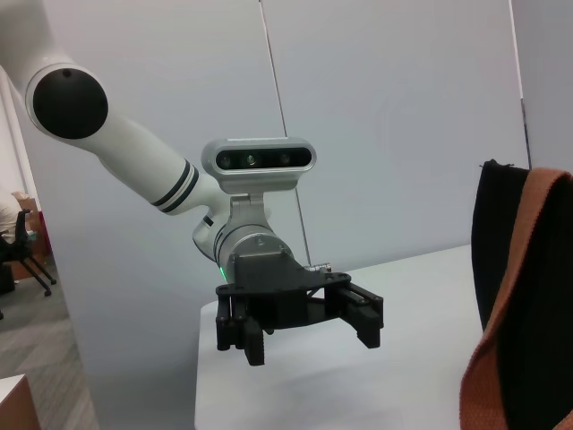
Distance of the point at (519, 295) from the lens?
about 313 millimetres
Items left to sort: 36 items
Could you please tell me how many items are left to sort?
There are 36 items left to sort.
In terms of distance from the camera, does pixel (49, 368) exceed pixel (132, 248)? Yes or no?
yes
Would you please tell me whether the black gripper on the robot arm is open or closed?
The gripper is open.
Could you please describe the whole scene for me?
A white robot arm with a camera unit and a black gripper reaches over a white table, with plain pale panels behind it. Black and rust-brown fabric-like material is at the right edge. On the left, part of a room with a grey floor and a dark chair is visible in the background.
From this vantage point, how far off is pixel (515, 236)?
about 308 millimetres
